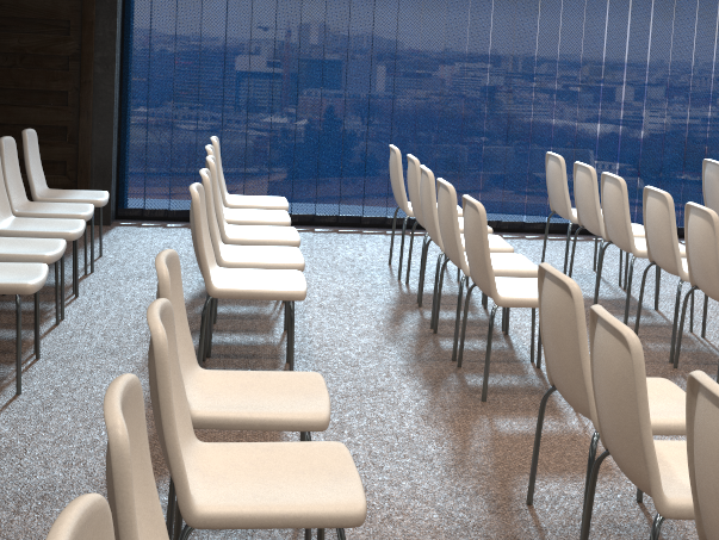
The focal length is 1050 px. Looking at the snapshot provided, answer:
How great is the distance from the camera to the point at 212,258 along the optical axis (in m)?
5.01

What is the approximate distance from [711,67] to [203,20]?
4.48 meters

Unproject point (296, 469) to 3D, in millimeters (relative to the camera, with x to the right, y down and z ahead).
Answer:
(-164, 515, 2818)

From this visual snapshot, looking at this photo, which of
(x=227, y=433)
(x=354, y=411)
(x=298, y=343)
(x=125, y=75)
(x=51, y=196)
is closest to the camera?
(x=227, y=433)

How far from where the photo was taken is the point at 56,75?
27.2ft

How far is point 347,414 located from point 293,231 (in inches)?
71.9

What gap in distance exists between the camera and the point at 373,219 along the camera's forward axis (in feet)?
29.6

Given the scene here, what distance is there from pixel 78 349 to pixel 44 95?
3729 mm

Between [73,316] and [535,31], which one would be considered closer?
[73,316]

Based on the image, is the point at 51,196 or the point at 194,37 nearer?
the point at 51,196

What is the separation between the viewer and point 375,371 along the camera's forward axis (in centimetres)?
518

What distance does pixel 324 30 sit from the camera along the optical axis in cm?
862

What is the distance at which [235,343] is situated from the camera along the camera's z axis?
18.1 ft

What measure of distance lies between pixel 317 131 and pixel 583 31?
253 centimetres

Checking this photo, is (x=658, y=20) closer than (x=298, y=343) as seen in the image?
No

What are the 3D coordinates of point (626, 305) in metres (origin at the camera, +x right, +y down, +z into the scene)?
(1.56, 0.20, 6.14)

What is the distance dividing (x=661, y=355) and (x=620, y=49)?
4112 millimetres

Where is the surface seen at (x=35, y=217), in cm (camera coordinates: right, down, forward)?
(-193, -32, 627)

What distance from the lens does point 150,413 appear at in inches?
176

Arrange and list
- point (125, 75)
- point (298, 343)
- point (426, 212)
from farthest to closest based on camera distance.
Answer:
point (125, 75) > point (426, 212) > point (298, 343)

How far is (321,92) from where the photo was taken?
8741 mm

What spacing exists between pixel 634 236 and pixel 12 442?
13.5 feet

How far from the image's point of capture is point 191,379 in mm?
3412
